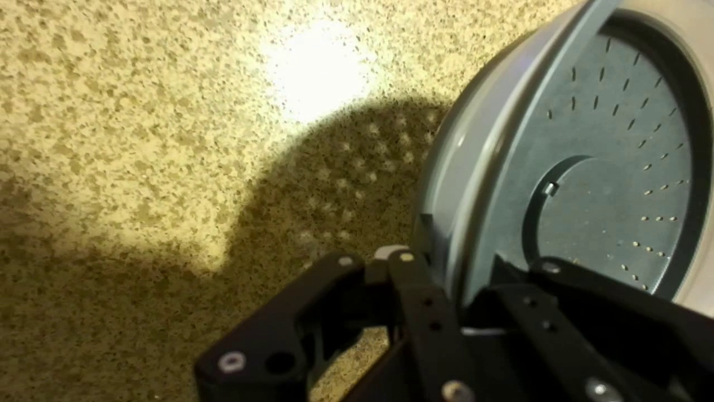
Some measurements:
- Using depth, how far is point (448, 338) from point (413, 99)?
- Roughly 28.0 centimeters.
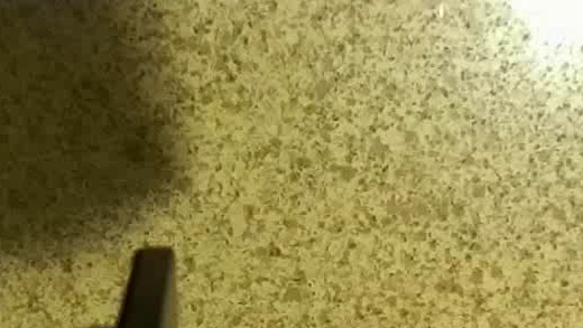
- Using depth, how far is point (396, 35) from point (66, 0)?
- Roughly 17.8 centimeters.
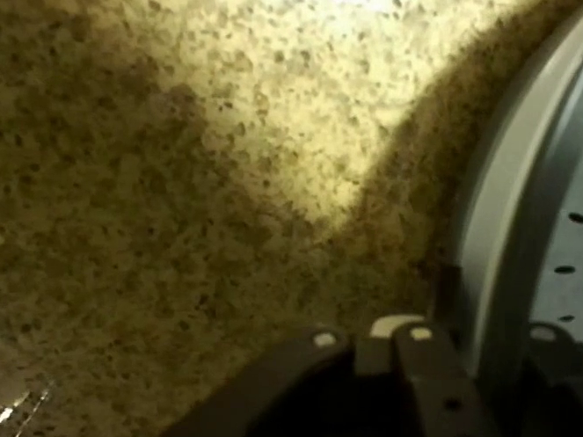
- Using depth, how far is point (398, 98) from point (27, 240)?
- Roughly 11.8 centimeters.
